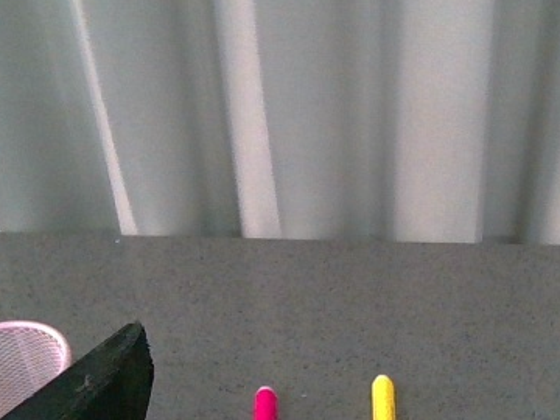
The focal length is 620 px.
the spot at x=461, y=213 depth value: 63.1 centimetres
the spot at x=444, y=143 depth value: 59.4 centimetres
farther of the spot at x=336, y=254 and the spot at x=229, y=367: the spot at x=336, y=254
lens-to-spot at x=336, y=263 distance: 61.8 centimetres
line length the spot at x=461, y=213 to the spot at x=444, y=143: 8.3 centimetres
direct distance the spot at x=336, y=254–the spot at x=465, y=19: 25.9 centimetres
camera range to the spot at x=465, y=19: 52.4 centimetres
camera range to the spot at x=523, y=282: 56.8 centimetres
